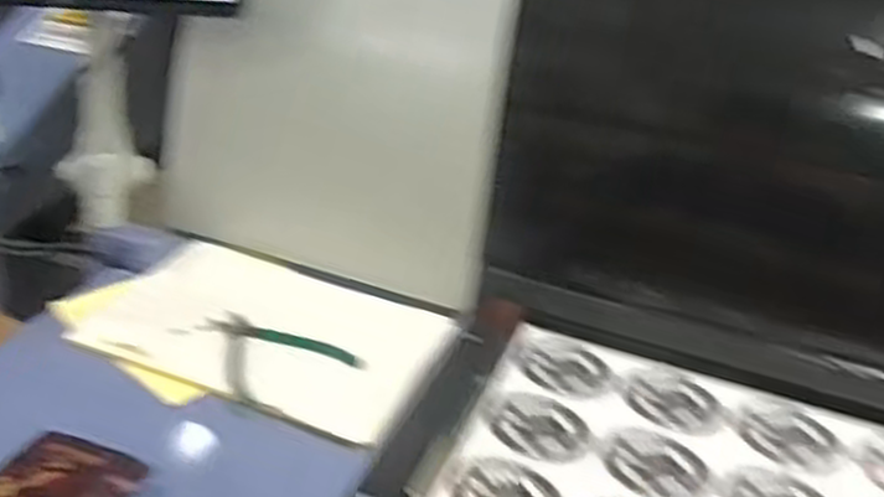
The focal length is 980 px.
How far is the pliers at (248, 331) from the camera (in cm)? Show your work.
Edges: (223, 360), (363, 360)
True size across the view ≈ 13.4 cm
Apparent size = 363 − 223 = 140 px
Distance from the camera = focal length × true size / apparent size = 980 × 13.4 / 140 = 93.8 cm
